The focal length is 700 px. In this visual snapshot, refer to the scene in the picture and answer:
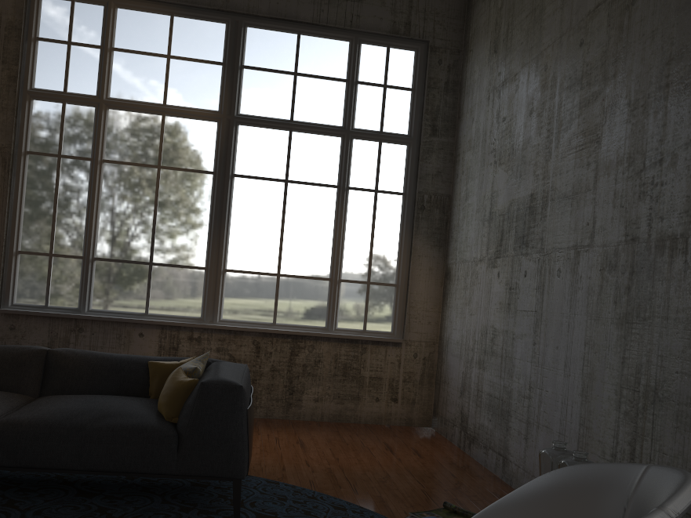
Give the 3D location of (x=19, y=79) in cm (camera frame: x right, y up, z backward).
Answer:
(-335, 184, -732)

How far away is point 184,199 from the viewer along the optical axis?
24.8 ft

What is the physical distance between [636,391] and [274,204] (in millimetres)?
4733

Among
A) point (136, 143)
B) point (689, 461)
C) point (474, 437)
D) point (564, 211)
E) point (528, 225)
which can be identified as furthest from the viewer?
point (136, 143)

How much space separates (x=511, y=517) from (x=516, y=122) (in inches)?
180

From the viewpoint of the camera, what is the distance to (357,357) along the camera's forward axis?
767 centimetres

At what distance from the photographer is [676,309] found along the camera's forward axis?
3569mm

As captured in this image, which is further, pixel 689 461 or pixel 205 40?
pixel 205 40

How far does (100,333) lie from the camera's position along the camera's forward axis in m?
7.29

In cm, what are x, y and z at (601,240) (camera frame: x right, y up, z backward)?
(163, 12, -442)

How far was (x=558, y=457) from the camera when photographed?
3572 mm

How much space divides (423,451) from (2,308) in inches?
178

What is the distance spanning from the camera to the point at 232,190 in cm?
762

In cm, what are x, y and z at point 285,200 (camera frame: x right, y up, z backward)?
(-65, 64, -770)

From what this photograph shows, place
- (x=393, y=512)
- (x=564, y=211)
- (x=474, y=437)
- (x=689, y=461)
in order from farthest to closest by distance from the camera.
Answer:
(x=474, y=437) → (x=564, y=211) → (x=393, y=512) → (x=689, y=461)

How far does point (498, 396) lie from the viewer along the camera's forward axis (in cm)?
587

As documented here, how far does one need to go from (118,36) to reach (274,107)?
5.84 ft

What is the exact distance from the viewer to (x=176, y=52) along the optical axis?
760 centimetres

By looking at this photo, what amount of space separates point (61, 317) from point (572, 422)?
206 inches

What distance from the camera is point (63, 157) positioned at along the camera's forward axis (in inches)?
291

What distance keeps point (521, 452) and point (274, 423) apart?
9.51ft

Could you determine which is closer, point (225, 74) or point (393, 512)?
point (393, 512)

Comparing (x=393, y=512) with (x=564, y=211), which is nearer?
(x=393, y=512)
